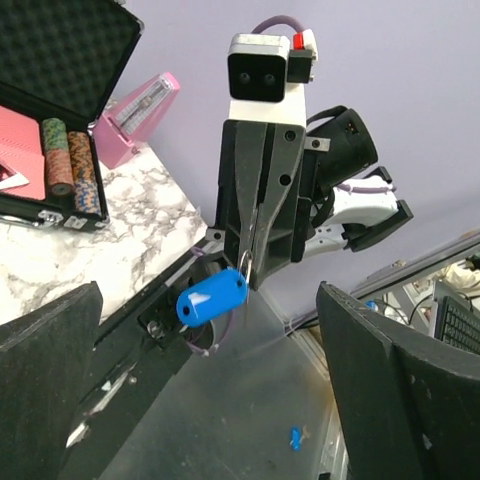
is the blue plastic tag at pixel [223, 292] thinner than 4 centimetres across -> Yes
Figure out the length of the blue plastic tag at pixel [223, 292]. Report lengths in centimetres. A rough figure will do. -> 4 centimetres, roughly.
